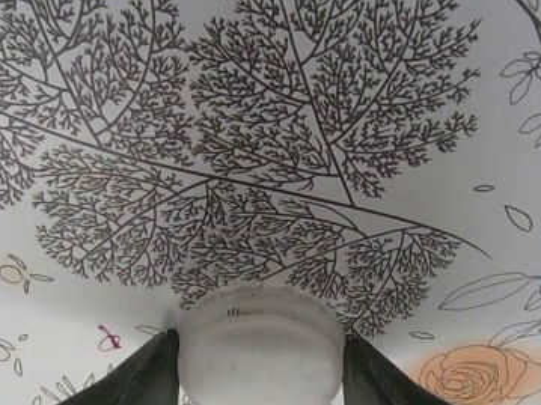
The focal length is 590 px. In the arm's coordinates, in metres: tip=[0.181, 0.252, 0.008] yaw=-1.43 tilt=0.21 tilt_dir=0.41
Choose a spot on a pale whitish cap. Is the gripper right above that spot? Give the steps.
Pale whitish cap: pixel (261, 350)
Spot straight below the gripper: (259, 347)
Gap right in the picture ≈ 0.001 m
Gap up in the picture ≈ 0.009 m
Picture right, in the arm's axes = (cos(yaw), sin(yaw)) = (cos(-1.43), sin(-1.43)) = (0.140, -0.990)
Picture up, in the arm's axes = (-sin(yaw), cos(yaw)) = (0.990, 0.140)
Move = gap right × picture right + gap up × picture up = 0.001 × (0.140, -0.990) + 0.009 × (0.990, 0.140) = (0.009, 0.000) m
Target = tip + move = (0.181, 0.252) + (0.009, 0.000) = (0.190, 0.252) m
Length of the move = √(0.009² + 0.000²) = 0.009 m
Lined up (within 0.02 m)? 0.009 < 0.02, so yes
